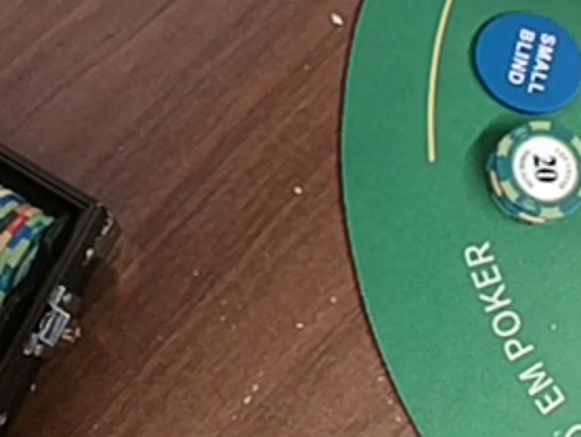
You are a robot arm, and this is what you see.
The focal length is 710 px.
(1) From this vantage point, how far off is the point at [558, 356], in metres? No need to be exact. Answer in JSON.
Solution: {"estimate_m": 0.25}
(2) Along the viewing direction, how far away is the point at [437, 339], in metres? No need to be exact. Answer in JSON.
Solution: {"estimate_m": 0.26}
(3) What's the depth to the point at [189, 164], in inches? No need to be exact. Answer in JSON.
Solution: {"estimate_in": 11}
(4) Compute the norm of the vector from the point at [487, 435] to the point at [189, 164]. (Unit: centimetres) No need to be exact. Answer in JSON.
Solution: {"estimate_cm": 16}
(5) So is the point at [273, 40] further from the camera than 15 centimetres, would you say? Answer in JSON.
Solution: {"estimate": true}
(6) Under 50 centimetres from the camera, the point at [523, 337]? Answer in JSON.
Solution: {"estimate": true}
